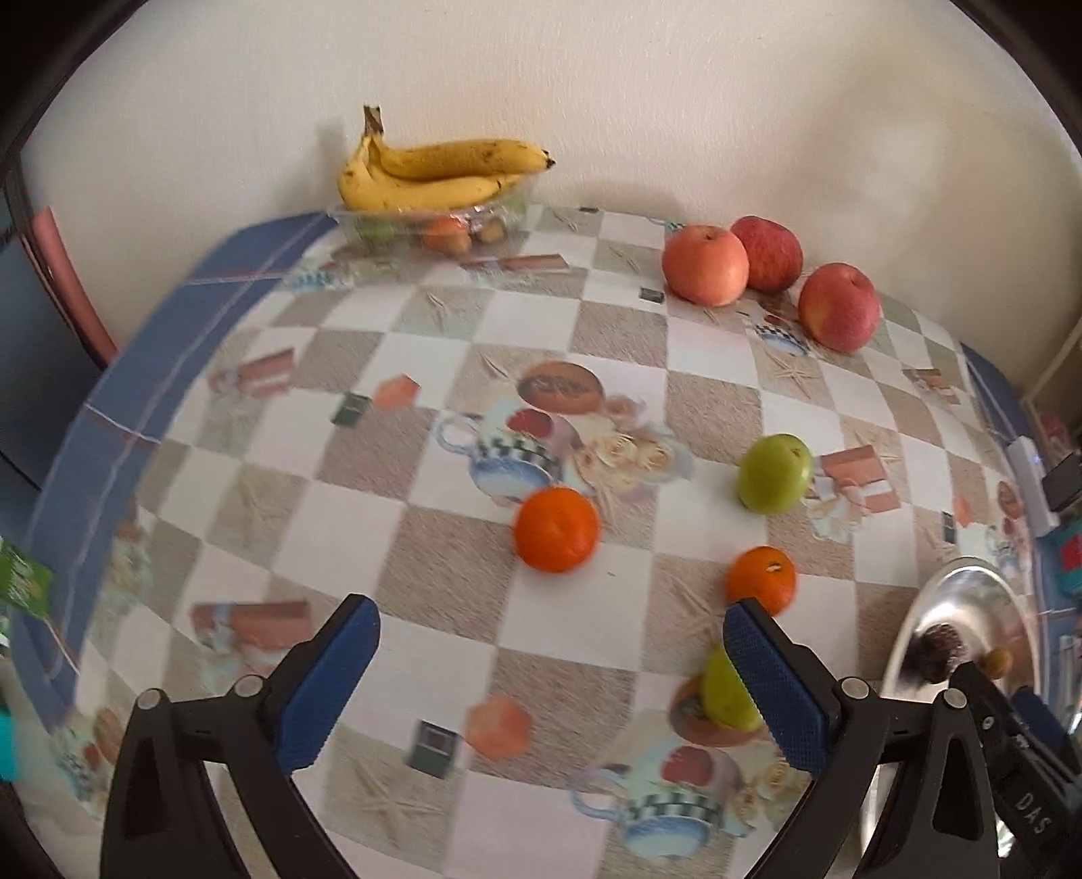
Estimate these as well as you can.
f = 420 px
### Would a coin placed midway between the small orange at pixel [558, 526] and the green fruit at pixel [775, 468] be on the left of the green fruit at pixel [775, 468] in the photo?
Yes.

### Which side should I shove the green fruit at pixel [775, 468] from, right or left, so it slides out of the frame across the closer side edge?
Left.

